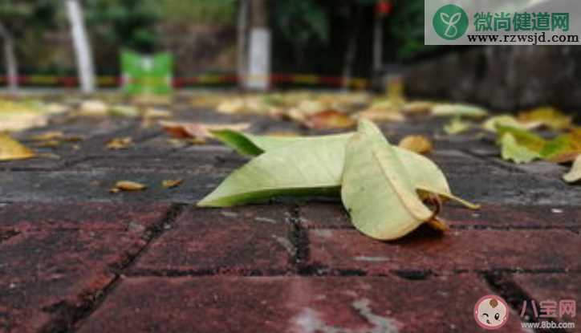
Can you tell how far the dry brown leaf seen at x=198, y=128 is from the camera?

Somewhere near 141.8 centimetres.

Can you tell how far pixel x=276, y=282 is from the camera?

Somewhere near 89.0 centimetres.

Can you tell how far pixel x=64, y=282 is from the camera?

Somewhere near 88.7 centimetres.

Can you tell how far pixel x=273, y=263 is from the camera?

Somewhere near 92.0 centimetres.

Can you tell how far pixel x=537, y=98 is from the camera?

Somewhere near 201.4 centimetres.

distance the dry brown leaf seen at x=198, y=128 and pixel x=276, y=282

It's about 57.0 centimetres.

